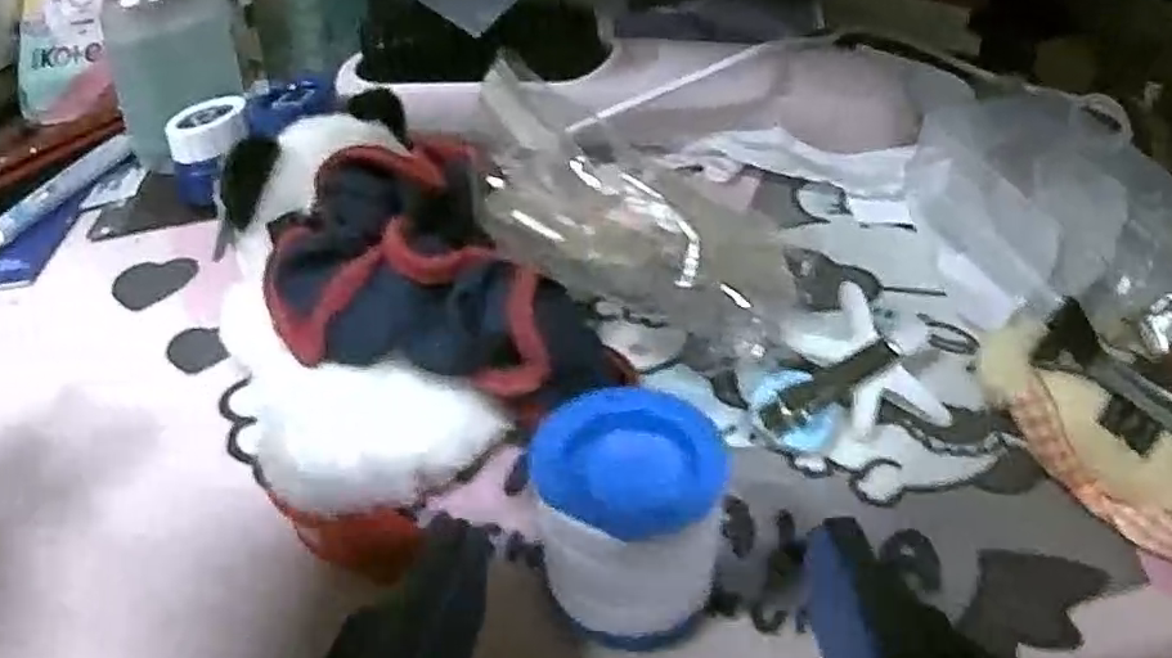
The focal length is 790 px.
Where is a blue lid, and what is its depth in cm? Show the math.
Pixel: (629, 459)
Endpoints: (544, 420), (716, 502)
Span in the image = √((716 − 544)² + (502 − 420)²) = 191 px
Real span ≈ 2.9 cm
Distance = focal length × real span / span in the image = 790 × 2.9 / 191 = 12.0 cm
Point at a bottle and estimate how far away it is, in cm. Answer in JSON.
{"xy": [171, 53], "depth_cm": 21.7}
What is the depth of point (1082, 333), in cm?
14.8
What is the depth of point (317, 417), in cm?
12.9
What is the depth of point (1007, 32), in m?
0.302
